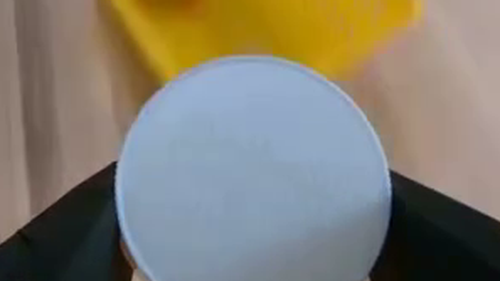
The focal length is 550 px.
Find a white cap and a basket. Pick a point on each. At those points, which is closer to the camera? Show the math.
White cap: at (253, 174), depth: about 8.4 cm
Basket: at (305, 2), depth: about 28.9 cm
Depths: 8.4 < 28.9
Answer: white cap
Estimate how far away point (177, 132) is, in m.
0.086
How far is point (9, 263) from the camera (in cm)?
6.6
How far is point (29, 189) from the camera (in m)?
0.243
